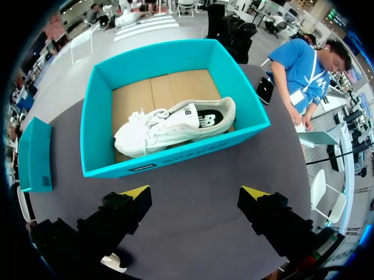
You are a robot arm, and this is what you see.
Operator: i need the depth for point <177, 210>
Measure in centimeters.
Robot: Close to 28.1 centimeters.
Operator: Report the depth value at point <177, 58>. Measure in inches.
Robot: It's 12.2 inches away.
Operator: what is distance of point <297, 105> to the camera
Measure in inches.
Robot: 24.0 inches or so.
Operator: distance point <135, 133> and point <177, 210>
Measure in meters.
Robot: roughly 0.213 meters
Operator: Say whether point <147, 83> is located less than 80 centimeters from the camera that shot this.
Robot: yes
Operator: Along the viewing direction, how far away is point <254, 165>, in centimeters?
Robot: Approximately 33.5 centimeters.
